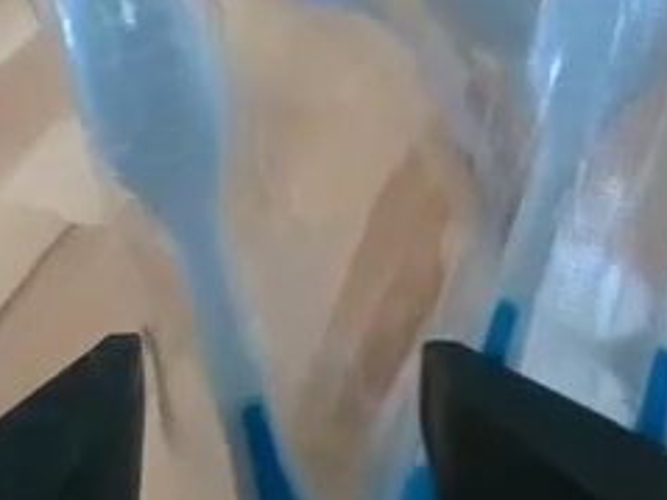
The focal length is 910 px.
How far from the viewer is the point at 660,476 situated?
7.6 cm

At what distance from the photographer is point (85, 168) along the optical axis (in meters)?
0.313

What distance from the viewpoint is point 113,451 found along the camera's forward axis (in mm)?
86

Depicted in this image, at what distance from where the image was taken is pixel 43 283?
10.69 inches

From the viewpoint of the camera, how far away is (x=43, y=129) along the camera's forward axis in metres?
0.325

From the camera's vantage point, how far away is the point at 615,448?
0.267 ft

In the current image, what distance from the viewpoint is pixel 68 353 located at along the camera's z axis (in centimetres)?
25.3
